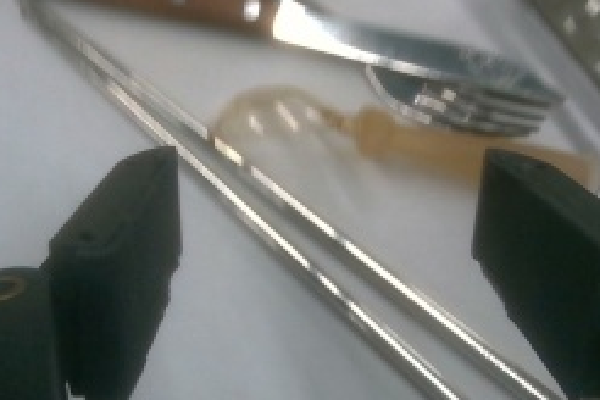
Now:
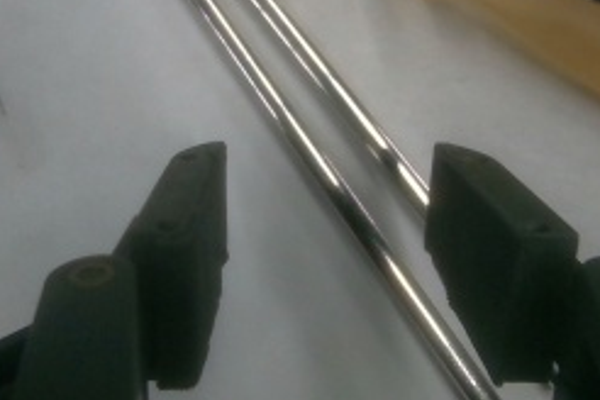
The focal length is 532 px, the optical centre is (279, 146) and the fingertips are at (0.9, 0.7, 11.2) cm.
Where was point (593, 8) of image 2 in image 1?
[487, 141]
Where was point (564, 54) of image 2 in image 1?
[477, 174]
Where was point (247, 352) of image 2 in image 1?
out of view
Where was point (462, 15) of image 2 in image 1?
[400, 164]
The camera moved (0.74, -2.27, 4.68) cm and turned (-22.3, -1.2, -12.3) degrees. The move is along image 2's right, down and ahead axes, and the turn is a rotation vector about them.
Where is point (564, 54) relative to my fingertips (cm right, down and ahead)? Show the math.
In image 1: (477, 174)
Lens distortion: small
Without the rotation = (477, 174) rotated by (22.3, 1.2, 12.3) degrees = (510, 8)
Disparity in x = 510 - 564 = -54 px
Pixels from centre = 510 - 279 = 231 px
Depth = (focal length * move right - pixels from centre * move ahead) / disparity = (532 * 0.74 - 231 * 4.68) / (-54) = (393.68 - 1081.08) / (-54) = -687.4 / (-54) = 12.7 cm
Right of the camera = (x - centre x) * depth / focal length = (564 - 279) * 12.7 / 532 = 6.8 cm
Down from the camera = (y - centre y) * depth / focal length = (54 - 146) * 12.7 / 532 = -2.2 cm
From the fingertips = (right, down, depth) - fingertips = (6.8, -2.2, 12.7) - (0.9, 0.7, 11.2) = (5.9, -2.9, 1.5) cm
Between the fingers? no
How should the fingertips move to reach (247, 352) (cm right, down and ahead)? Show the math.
In image 1: out of view, so can't triangulate
Estimated depth ~ 12.7 cm
Right of the camera = (x - centre x) * depth / focal length = (247 - 279) * 12.7 / 532 = -0.8 cm
Down from the camera = (y - centre y) * depth / focal length = (352 - 146) * 12.7 / 532 = 4.9 cm
From the fingertips = (right, down, depth) - fingertips = (-0.8, 4.9, 12.7) - (0.9, 0.7, 11.2) = (-1.7, 4.2, 1.5) cm
Between the fingers? no
